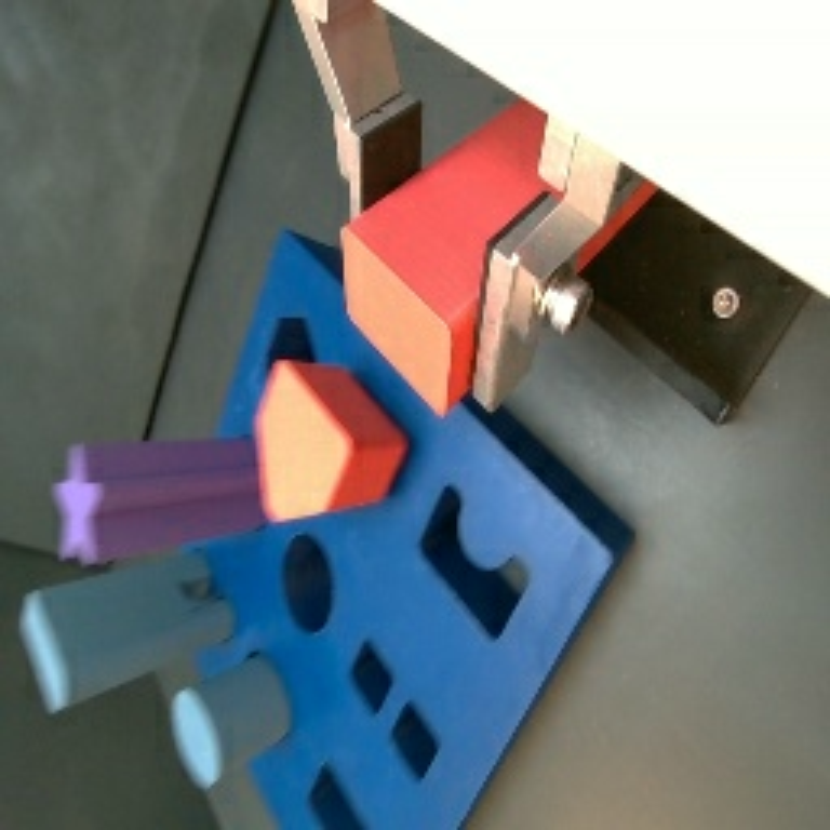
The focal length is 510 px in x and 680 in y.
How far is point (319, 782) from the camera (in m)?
0.297
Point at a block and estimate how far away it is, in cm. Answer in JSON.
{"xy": [325, 445], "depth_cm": 21.6}
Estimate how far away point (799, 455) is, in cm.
20.4
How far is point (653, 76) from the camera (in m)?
0.066
